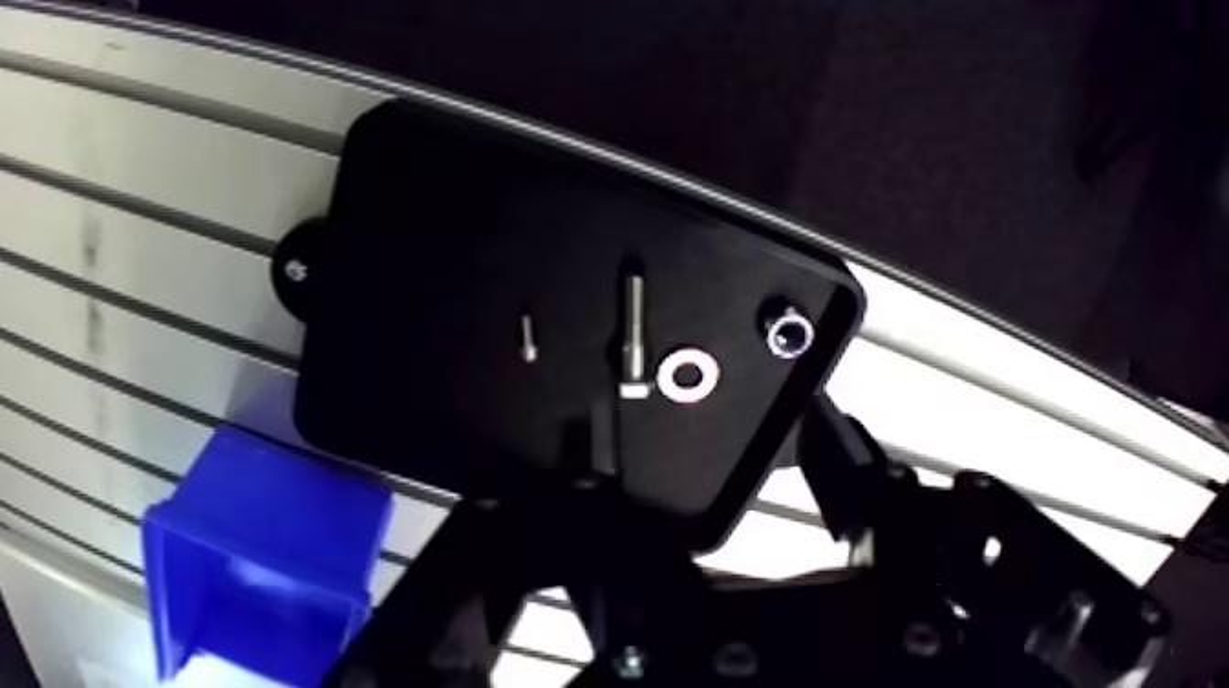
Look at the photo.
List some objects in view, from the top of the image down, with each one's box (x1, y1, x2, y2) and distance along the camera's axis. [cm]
black tray: [294, 102, 863, 549]; 27.4 cm
silver metal bolt: [620, 274, 651, 399]; 26.6 cm
silver metal washer: [657, 348, 721, 404]; 27.6 cm
blue plastic bin: [143, 428, 391, 686]; 24.8 cm

